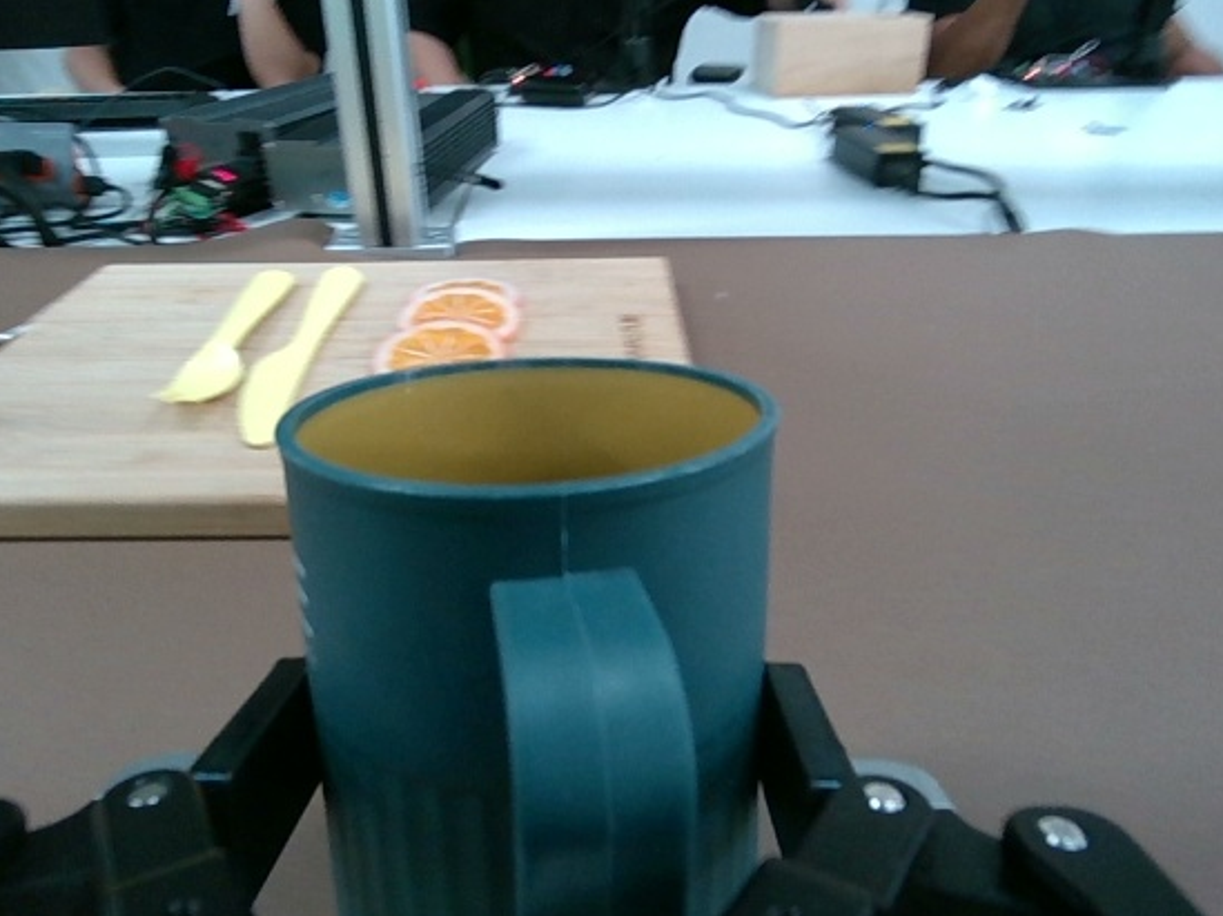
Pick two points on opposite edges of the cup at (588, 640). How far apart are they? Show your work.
Actual span ≈ 6.5 cm
Edges: (306, 640), (762, 640)
Apparent span = 762 − 306 = 456 px
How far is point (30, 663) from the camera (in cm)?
25.1
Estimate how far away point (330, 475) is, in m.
0.107
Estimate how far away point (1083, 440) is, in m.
0.352
